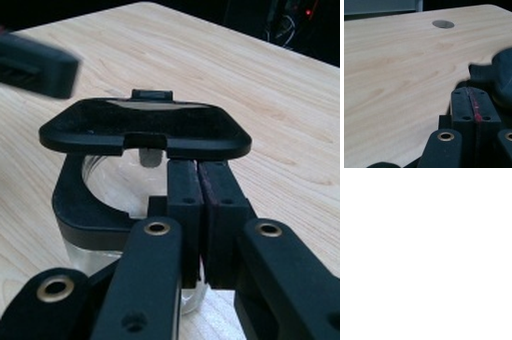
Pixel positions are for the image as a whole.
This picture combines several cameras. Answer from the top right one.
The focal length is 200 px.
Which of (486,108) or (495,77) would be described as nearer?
(486,108)

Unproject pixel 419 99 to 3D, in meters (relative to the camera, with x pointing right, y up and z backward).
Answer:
(-0.010, -0.019, -0.248)

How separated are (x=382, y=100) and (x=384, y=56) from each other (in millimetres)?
103

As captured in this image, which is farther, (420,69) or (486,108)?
(420,69)

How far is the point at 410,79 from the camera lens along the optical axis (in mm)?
279

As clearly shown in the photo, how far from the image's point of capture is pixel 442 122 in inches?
3.59

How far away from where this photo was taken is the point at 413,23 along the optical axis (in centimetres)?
44.1

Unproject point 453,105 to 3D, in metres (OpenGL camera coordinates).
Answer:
(0.012, -0.010, -0.092)

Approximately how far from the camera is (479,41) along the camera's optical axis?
39.5 centimetres

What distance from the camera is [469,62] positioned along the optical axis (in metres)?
0.328

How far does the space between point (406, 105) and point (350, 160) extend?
0.276 ft

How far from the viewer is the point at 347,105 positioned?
23.4 centimetres

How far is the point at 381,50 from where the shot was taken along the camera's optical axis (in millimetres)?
338

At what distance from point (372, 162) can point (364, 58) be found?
7.08 inches

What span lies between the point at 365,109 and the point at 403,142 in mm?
63

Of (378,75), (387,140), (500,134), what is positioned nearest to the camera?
(500,134)

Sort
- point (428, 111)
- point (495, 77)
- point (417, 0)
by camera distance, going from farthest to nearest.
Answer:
point (417, 0) > point (428, 111) > point (495, 77)

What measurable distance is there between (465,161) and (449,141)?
0.019 metres

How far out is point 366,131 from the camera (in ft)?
0.677

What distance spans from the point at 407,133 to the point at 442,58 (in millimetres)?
161

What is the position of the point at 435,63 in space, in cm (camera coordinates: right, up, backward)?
(1.2, 3.2, -31.9)

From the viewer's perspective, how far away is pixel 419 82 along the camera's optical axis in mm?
275
